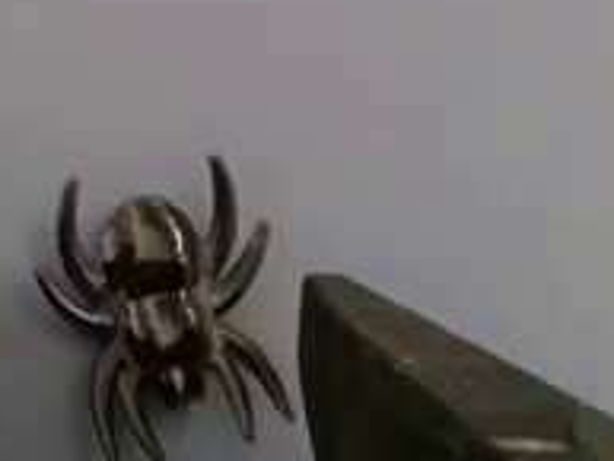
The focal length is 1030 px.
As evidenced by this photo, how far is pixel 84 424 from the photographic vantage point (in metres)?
0.108

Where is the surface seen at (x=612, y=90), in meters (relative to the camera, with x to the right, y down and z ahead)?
(0.039, -0.019, 0.150)

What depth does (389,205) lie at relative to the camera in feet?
0.428

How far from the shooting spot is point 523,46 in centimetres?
14.4

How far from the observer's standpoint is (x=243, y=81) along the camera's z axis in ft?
0.405

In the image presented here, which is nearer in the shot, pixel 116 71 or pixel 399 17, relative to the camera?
pixel 116 71

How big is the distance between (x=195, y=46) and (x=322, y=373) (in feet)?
0.138

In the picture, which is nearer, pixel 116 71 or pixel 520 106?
pixel 116 71

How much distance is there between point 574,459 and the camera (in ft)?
0.242

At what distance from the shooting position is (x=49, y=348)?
0.351ft

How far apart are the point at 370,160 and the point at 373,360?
4.4cm

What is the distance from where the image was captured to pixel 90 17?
115mm

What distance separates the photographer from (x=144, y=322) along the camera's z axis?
0.359ft

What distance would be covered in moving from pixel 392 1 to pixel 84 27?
1.63 inches

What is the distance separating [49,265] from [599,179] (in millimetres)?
75

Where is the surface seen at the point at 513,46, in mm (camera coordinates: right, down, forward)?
(26, -24, 144)

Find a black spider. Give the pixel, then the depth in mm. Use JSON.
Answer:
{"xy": [147, 303], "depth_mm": 110}

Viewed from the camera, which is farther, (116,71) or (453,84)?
(453,84)
